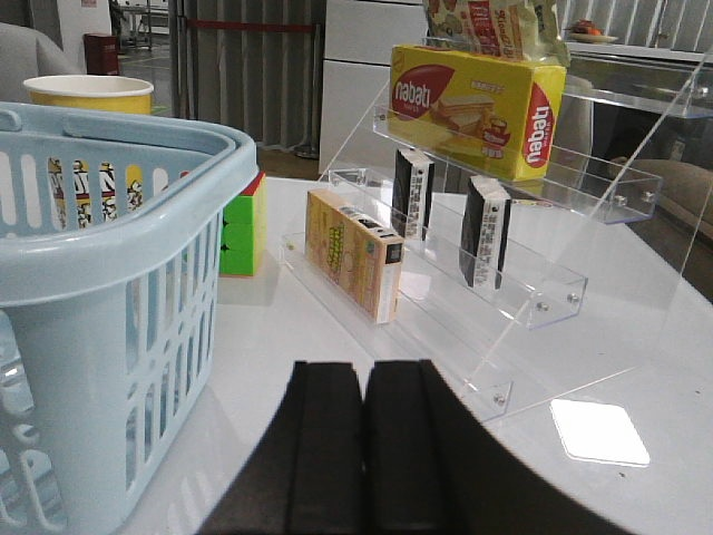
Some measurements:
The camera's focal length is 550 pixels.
[request] Which side should I shove the basket at <107, 303> from, left or right, so it slides out of the frame across the more distant side edge? Return JSON.
[reply] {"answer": "left"}
[request] Moving the basket at <107, 303> away from the photo's centre by pushing: which side is the pusher on, right or left? Return JSON.
[reply] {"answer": "right"}
